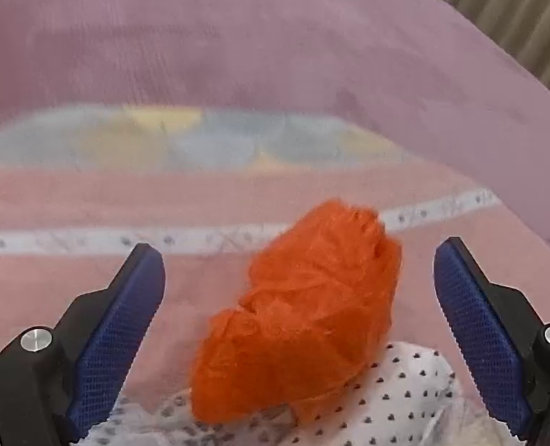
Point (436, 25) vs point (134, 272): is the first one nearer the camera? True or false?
false
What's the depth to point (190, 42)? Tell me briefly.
It's roughly 74.9 centimetres from the lens.
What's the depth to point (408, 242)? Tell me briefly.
I'd say 28.6 centimetres.
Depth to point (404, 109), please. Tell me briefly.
Approximately 82.1 centimetres.
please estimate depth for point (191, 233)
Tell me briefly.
Roughly 24.0 centimetres.
